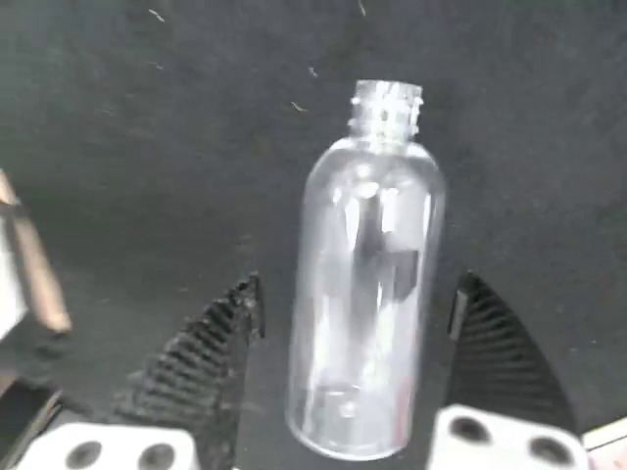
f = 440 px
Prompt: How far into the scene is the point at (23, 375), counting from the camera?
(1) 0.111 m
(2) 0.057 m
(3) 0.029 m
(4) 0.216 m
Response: 4

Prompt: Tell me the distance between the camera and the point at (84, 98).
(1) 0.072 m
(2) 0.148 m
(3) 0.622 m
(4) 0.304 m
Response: 2

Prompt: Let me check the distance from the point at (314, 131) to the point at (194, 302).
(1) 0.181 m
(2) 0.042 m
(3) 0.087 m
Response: 3

